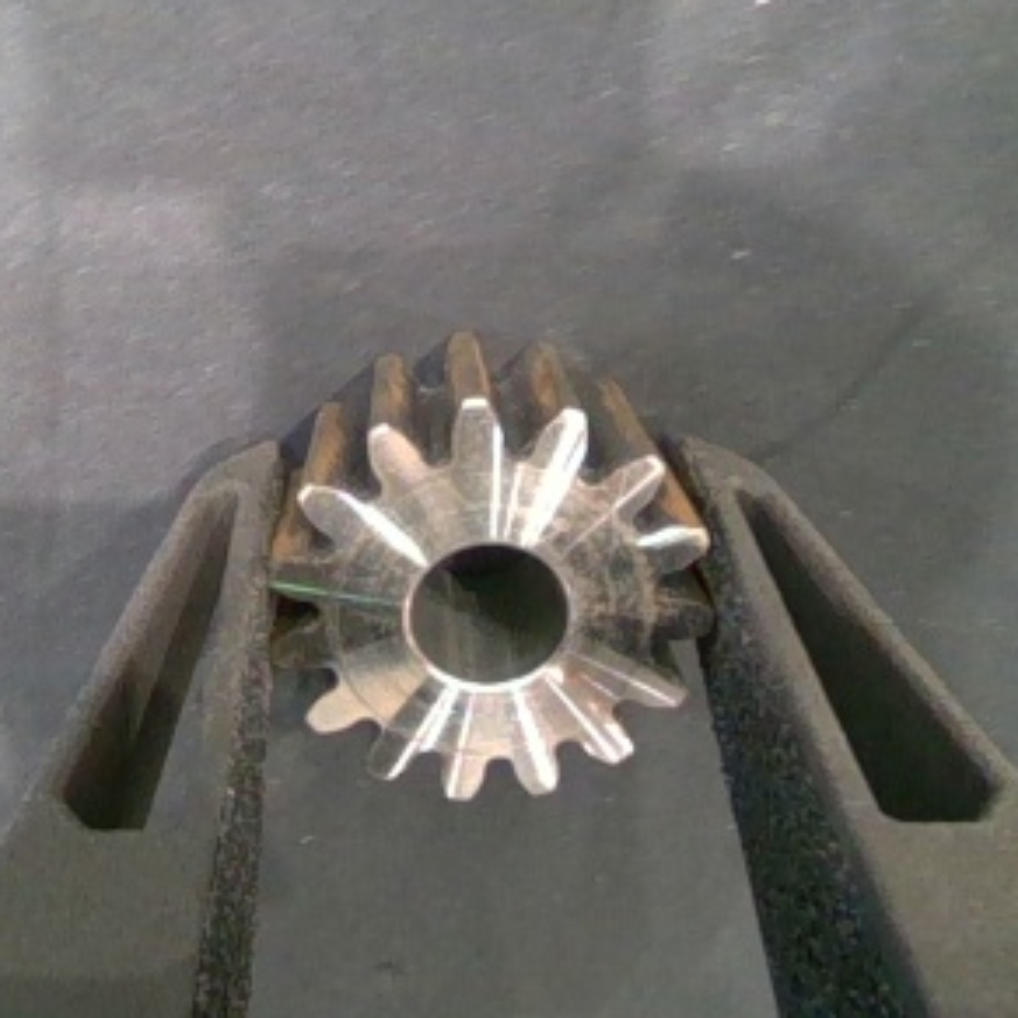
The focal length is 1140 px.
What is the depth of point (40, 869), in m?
0.073
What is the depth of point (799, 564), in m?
0.101
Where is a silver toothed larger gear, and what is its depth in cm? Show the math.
Pixel: (498, 585)
Endpoints: (440, 772), (550, 352)
Size in pixels = √((550 - 440)² + (772 - 352)²) = 434 px
Physical size ≈ 4.4 cm
Distance = focal length · physical size / size in pixels = 1140 · 4.4 / 434 = 11.6 cm
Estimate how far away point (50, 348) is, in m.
0.124
